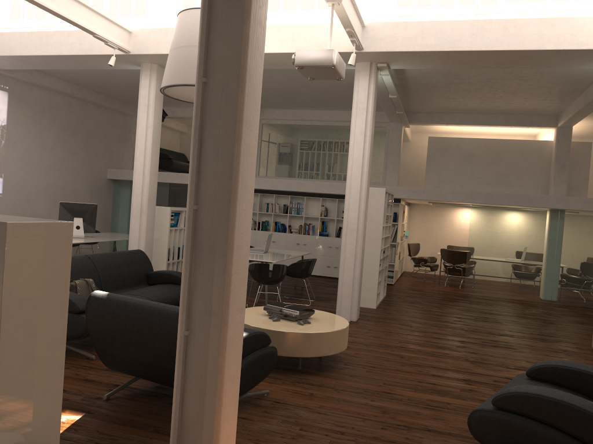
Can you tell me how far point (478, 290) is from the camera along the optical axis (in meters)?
14.9

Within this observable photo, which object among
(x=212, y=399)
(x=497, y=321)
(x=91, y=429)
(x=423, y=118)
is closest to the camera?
(x=212, y=399)

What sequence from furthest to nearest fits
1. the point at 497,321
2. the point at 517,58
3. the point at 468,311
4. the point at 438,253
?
1. the point at 438,253
2. the point at 468,311
3. the point at 497,321
4. the point at 517,58

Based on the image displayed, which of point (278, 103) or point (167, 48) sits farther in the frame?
point (278, 103)

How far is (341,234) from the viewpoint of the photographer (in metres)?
16.0

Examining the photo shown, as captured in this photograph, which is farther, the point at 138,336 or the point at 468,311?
the point at 468,311

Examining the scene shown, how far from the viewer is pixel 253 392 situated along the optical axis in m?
5.48

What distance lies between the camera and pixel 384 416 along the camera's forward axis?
539cm

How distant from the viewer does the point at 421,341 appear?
28.7 ft

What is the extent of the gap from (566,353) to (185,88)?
7517mm

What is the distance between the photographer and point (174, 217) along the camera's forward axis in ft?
41.2

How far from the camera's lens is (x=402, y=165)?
19.8 meters

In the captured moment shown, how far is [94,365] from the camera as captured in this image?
6.31 m

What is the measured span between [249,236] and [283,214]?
12412 mm

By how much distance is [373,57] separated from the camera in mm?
9477

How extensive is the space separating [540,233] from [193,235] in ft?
42.7

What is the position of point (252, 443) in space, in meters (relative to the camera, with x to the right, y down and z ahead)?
(-0.39, 1.97, 4.56)

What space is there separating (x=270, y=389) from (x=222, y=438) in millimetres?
2052

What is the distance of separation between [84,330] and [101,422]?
1.86m

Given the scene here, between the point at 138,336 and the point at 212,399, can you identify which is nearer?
the point at 212,399

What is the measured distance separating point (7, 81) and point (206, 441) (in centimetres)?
1313

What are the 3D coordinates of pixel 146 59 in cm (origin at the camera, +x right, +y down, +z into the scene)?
(-316, -343, 1080)

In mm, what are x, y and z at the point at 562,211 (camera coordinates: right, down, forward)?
(7374, -297, 14231)
